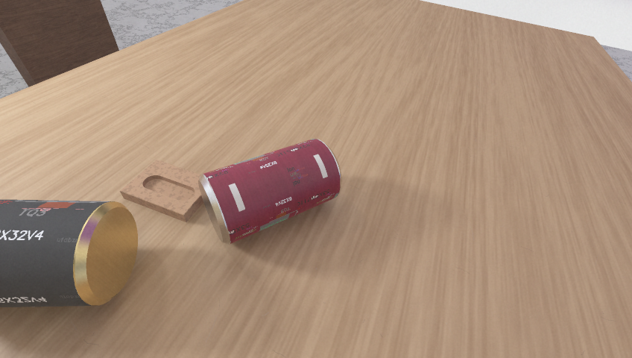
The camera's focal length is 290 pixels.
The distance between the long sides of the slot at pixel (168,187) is 20 millimetres.
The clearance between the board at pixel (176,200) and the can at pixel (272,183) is 13 millimetres.
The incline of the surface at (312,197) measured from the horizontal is 81°.
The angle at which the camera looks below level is 45°.
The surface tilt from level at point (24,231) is 11°.
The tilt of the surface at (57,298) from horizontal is 84°.
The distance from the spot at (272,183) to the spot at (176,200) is 108 millimetres.
